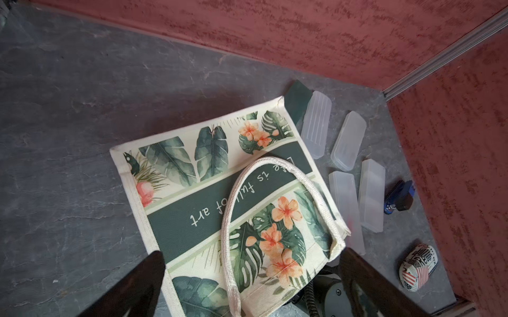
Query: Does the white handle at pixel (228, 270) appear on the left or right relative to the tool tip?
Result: Left.
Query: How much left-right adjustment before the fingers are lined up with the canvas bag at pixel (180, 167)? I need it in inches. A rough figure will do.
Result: 4 in left.
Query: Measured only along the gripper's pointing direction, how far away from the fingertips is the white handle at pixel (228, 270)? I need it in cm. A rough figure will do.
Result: 8 cm.
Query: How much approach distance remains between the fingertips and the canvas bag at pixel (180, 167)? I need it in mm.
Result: 162 mm.
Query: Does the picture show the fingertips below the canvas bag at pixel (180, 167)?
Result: Yes.
